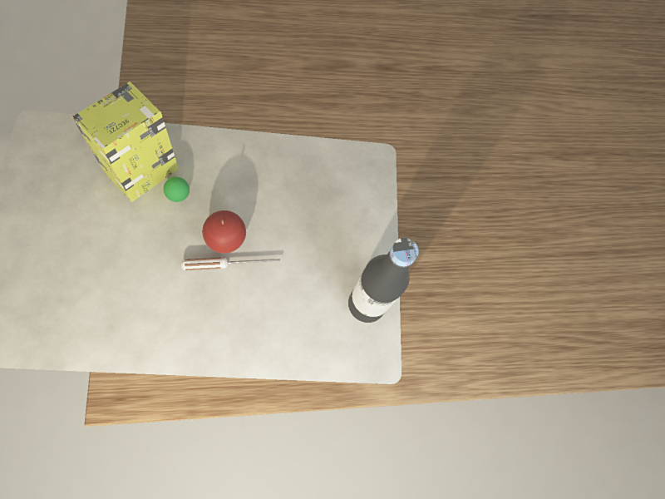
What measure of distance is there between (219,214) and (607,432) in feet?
4.091

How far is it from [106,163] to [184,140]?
0.536ft

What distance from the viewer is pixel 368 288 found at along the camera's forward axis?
2.105 feet

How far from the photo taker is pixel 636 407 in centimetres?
140.4

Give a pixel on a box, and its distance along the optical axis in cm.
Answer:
(128,140), 67.2 cm

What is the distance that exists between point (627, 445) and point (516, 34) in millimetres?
1119

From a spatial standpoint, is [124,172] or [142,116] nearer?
[142,116]

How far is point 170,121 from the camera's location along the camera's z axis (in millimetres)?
852

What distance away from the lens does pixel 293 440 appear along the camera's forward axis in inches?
49.57

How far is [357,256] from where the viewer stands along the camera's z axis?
0.804m

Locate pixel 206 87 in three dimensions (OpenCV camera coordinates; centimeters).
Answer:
(-22.5, -28.8, 88.7)

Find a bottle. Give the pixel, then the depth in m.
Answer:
(382, 282), 0.618 m

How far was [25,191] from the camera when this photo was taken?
0.774 meters

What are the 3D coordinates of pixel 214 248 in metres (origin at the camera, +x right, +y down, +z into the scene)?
(-0.176, -0.002, 0.741)

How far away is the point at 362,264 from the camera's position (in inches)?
31.50

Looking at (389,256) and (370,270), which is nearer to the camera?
(389,256)

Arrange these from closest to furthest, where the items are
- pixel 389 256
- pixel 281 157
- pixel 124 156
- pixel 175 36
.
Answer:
pixel 389 256
pixel 124 156
pixel 281 157
pixel 175 36

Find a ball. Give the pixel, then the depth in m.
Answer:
(176, 189), 0.766 m

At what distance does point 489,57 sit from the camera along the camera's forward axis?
998mm

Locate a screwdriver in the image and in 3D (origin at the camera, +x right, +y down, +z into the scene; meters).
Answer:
(214, 263), at (-0.178, 0.021, 0.752)

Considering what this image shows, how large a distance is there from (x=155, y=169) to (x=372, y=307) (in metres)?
0.397
